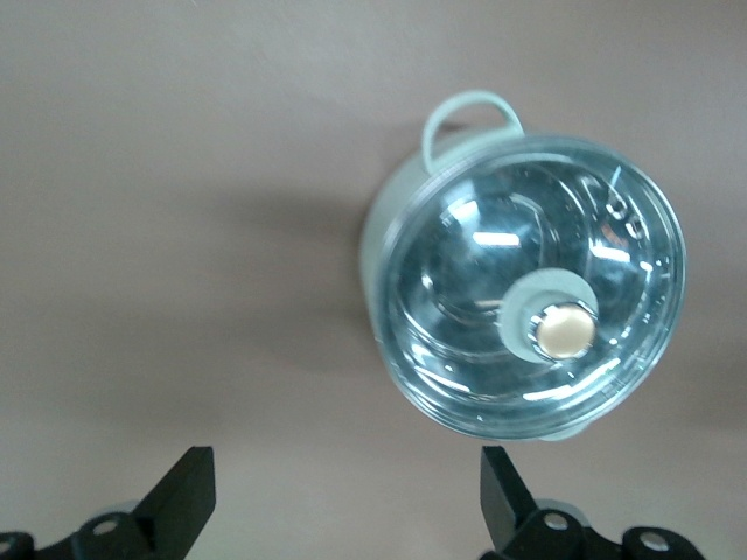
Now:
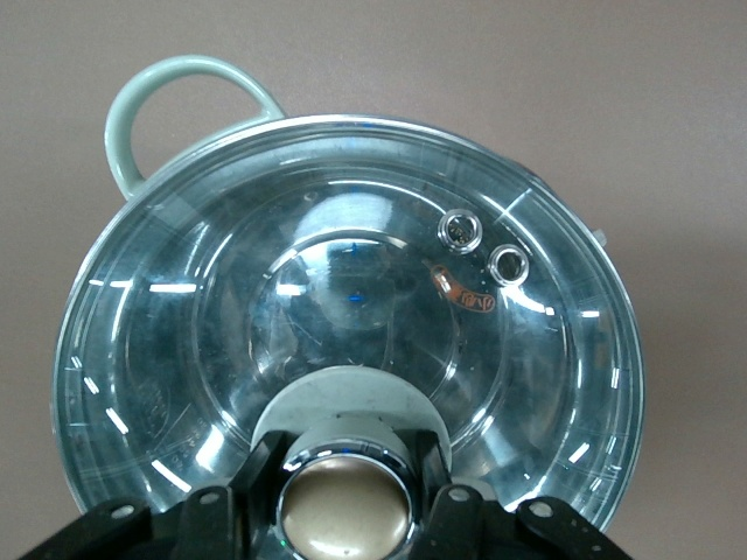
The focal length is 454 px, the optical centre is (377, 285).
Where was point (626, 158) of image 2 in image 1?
[672, 158]
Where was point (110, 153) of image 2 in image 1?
[425, 138]
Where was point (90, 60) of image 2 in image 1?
[333, 52]
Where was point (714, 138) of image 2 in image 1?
[730, 150]
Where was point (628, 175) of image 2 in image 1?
[671, 170]
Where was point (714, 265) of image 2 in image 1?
[714, 235]
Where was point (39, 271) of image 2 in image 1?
[270, 198]
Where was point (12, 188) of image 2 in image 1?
[262, 137]
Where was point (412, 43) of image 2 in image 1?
[550, 66]
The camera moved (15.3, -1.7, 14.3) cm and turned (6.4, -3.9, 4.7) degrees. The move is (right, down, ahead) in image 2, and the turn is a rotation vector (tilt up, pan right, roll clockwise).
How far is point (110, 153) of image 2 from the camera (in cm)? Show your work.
Match in image 1: (425, 138)
Lens distortion: small
Corrected for the turn = (425, 138) rotated by (-6.4, 3.9, -4.7) degrees = (445, 187)
Shift in x = 445 - 110 = 335 px
Pixels from centre = 445 - 377 = 68 px
Depth = (focal length * move right - pixels from centre * move ahead) / shift = (454 * 15.3 - 68 * 14.3) / 335 = (6946.2 - 972.4) / 335 = 5973.8 / 335 = 17.8 cm
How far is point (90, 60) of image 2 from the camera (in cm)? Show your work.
Match in image 1: (333, 52)
Lens distortion: small
Corrected for the turn = (333, 52) rotated by (-6.4, 3.9, -4.7) degrees = (349, 117)
Shift in x = 349 - 90 = 259 px
Pixels from centre = 349 - 377 = -28 px
Depth = (focal length * move right - pixels from centre * move ahead) / shift = (454 * 15.3 - (-28) * 14.3) / 259 = (6946.2 - (-400.4)) / 259 = 7346.6 / 259 = 28.4 cm
